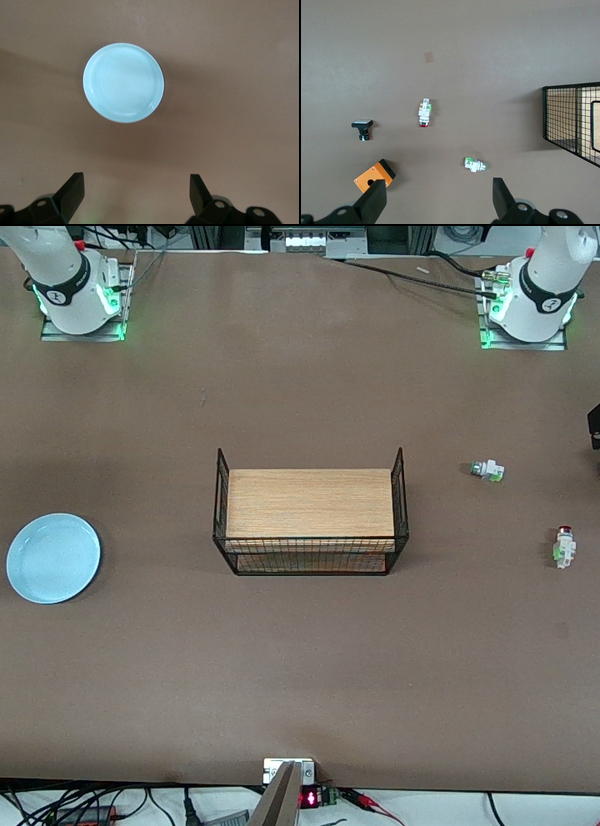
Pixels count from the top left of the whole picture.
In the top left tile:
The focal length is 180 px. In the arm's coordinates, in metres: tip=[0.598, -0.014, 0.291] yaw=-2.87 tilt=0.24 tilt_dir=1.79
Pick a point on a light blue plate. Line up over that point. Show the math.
Light blue plate: at (123, 82)
Where the gripper would land: (146, 95)
Offset right in the image ~ -0.054 m
Offset up in the image ~ 0.031 m
Image right, in the arm's axes = (cos(yaw), sin(yaw)) = (cos(-2.87), sin(-2.87)) = (-0.963, -0.268)
Image up, in the arm's axes = (-sin(yaw), cos(yaw)) = (0.268, -0.963)
Move = offset right * image right + offset up * image up = -0.054 * (-0.963, -0.268) + 0.031 * (0.268, -0.963) = (0.060, -0.015) m
Target = tip + move = (0.598, -0.014) + (0.060, -0.015) = (0.658, -0.029) m
Length of the move = sqrt(0.060**2 + (-0.015)**2) = 0.062 m
Lined up before moving (within 0.02 m)? 0.062 >= 0.02, so no
